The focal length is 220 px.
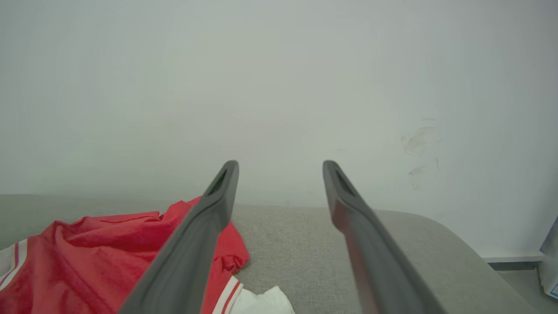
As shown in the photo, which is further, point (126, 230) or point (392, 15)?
point (392, 15)

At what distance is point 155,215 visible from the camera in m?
0.329

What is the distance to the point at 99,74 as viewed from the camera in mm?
521

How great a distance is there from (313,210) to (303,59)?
1.130 feet

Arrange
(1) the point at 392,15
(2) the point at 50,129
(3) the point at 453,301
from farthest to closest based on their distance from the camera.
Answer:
(2) the point at 50,129, (1) the point at 392,15, (3) the point at 453,301

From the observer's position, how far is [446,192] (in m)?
0.593

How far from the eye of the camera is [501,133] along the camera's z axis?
0.538 metres

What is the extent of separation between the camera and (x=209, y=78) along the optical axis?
0.517 m

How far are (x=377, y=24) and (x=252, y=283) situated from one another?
56.3 cm

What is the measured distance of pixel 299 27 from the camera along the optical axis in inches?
18.84

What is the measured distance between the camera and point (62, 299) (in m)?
0.216

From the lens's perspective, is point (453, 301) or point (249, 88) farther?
point (249, 88)

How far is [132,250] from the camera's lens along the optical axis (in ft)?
0.924

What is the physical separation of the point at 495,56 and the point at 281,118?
0.539m

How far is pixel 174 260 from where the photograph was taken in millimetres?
62

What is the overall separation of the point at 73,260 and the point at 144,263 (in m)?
0.092

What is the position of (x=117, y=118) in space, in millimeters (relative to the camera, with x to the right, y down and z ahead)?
(-424, -97, 553)

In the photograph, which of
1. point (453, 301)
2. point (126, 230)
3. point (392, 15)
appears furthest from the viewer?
point (392, 15)

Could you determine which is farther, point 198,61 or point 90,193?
point 90,193

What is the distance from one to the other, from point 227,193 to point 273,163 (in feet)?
1.607

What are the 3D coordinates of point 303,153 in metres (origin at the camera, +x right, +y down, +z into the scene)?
(0.067, -0.005, 0.568)

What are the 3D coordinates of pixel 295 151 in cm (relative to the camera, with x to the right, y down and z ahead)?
(4.6, -0.9, 56.7)

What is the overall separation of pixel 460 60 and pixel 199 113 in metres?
0.648
